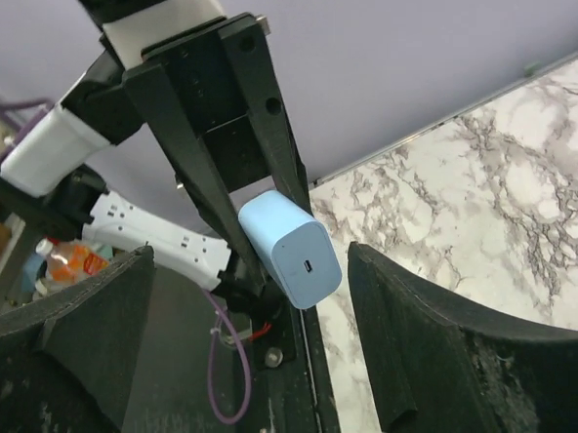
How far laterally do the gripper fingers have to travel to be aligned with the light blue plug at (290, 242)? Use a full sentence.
Compared with the fingertips, the light blue plug at (290, 242) sits off to the side by 1.5 centimeters right.
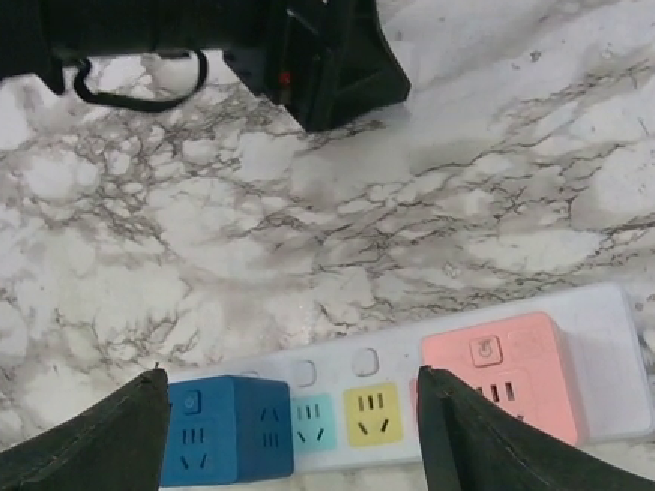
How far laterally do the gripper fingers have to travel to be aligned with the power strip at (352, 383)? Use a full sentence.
Compared with the fingertips, the power strip at (352, 383) sits off to the side by 2.7 centimeters right.
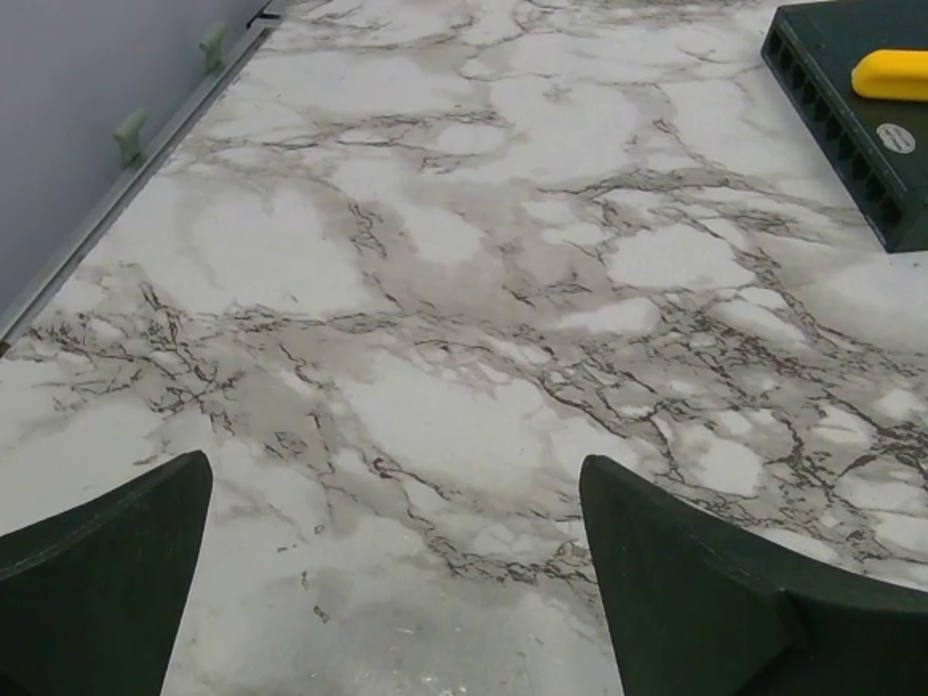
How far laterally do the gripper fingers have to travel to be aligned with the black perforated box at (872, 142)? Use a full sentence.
Compared with the fingertips, the black perforated box at (872, 142) sits off to the side by 19.8 centimeters right.
